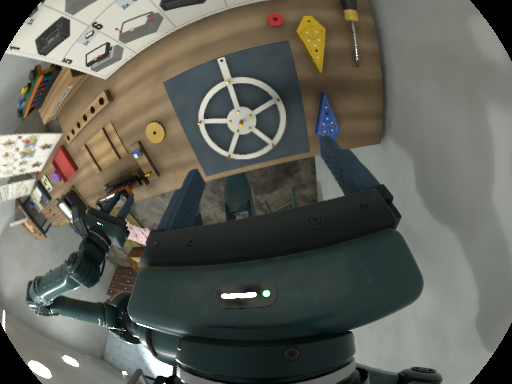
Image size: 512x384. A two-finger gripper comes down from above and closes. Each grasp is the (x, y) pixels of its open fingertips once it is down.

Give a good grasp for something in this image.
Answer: [[81, 111], [89, 127]]

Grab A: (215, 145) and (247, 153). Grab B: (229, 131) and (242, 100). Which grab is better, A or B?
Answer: B

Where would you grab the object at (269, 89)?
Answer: [[223, 112], [258, 122]]

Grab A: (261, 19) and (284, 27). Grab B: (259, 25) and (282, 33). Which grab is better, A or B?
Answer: A

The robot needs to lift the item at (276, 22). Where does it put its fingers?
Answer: [[260, 17], [287, 25]]

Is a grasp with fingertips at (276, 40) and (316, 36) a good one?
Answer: No

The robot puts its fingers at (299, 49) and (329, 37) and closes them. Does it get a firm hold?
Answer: Yes

